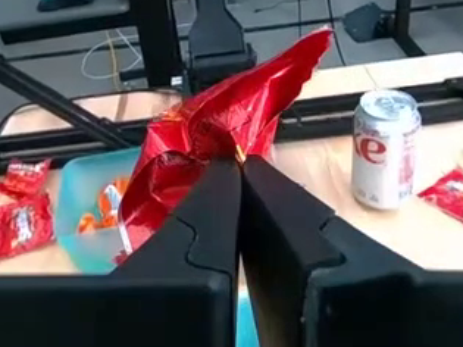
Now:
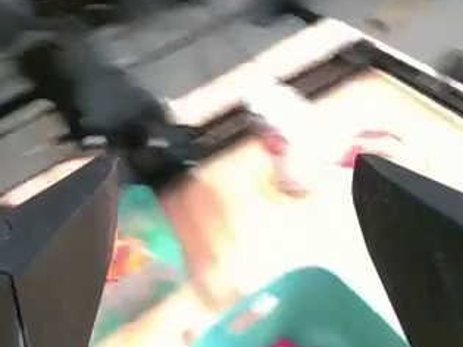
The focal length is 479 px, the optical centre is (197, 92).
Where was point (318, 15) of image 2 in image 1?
[421, 50]
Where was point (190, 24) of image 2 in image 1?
[286, 13]
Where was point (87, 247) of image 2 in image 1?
on the gripper
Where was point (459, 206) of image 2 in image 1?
on the gripper
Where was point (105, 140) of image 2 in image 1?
[197, 83]
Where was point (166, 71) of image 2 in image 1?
hidden
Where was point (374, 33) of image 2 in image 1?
out of view
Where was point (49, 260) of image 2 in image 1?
on the gripper
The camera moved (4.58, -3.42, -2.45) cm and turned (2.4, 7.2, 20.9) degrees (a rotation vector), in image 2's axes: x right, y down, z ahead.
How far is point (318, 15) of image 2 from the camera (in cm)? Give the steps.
In image 1: (421, 50)
Lens distortion: small
Without the rotation = (421, 50) rotated by (-2.4, -7.2, -20.9) degrees = (327, 9)
Parallax in x = 327 − 318 = 9 px, too small to triangulate
Estimated depth ≈ 271.6 cm
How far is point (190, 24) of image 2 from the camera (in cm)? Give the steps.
In image 1: (286, 13)
Lens distortion: small
Without the rotation = (286, 13) rotated by (-2.4, -7.2, -20.9) degrees = (196, 19)
Parallax in x = 196 − 190 = 6 px, too small to triangulate
Estimated depth ≈ 329.6 cm
